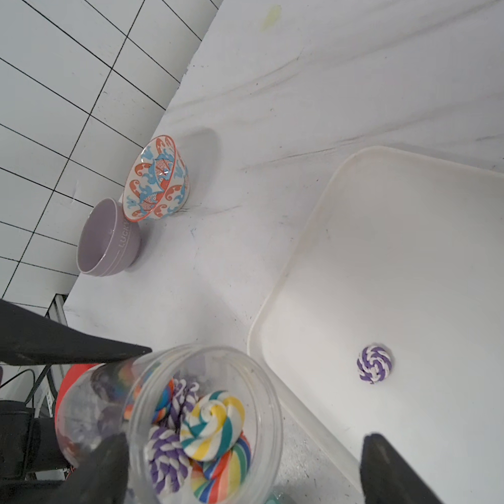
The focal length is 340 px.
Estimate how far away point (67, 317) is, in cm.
64.1
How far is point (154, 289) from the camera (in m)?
0.482
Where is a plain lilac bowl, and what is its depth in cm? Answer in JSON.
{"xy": [104, 257], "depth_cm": 47.4}
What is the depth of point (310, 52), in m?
0.404
